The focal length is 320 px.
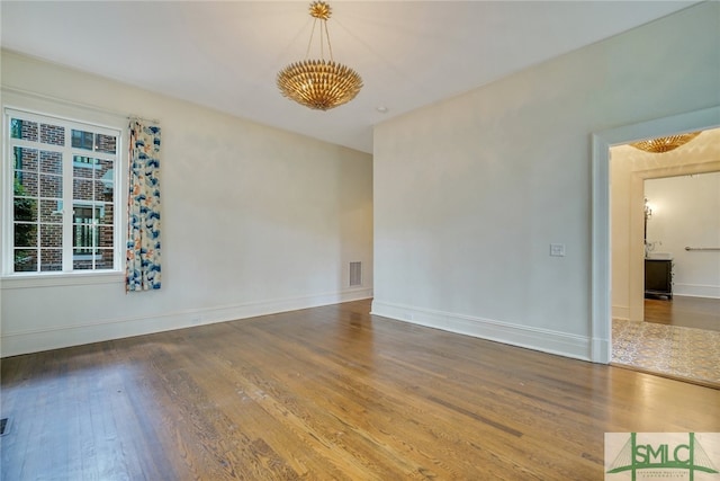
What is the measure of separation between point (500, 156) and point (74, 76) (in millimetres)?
5424

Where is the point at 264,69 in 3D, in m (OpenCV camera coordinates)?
(-1.14, -2.04, 3.84)

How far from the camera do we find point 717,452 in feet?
6.29

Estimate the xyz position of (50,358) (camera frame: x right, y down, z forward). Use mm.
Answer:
(-3424, 1305, 3553)

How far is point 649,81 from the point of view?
3.12 meters

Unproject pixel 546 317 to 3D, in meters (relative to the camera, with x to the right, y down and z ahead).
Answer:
(2.17, 0.89, 3.74)

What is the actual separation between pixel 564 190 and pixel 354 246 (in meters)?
4.40

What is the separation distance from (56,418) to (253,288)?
3.28 meters

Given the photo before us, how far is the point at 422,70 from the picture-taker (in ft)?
12.8

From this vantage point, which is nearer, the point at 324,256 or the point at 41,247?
the point at 41,247

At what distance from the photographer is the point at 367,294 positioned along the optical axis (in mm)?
7453

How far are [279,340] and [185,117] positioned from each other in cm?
358

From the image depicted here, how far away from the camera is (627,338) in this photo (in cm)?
417

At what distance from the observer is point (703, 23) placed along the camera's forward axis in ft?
9.34

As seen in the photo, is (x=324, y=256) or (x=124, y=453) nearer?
(x=124, y=453)

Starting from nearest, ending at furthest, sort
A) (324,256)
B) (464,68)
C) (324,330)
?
(464,68)
(324,330)
(324,256)

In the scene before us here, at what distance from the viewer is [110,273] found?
421 centimetres

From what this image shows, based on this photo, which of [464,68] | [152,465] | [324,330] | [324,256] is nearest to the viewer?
[152,465]

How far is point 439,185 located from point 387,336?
2.31m

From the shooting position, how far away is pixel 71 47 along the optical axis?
3.48 m

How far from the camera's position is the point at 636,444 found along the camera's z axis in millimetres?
2006

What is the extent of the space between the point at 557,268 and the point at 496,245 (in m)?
0.74

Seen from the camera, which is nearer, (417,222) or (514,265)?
(514,265)
